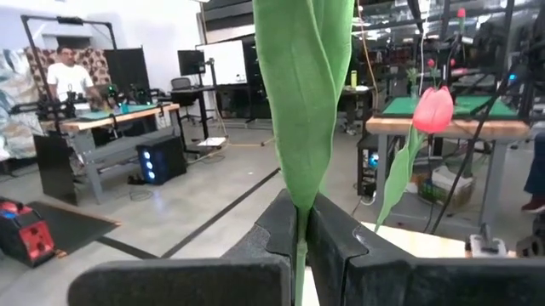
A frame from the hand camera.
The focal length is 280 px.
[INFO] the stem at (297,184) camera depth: 0.09 m
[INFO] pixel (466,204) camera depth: 1.93 m
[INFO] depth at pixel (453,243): 0.55 m
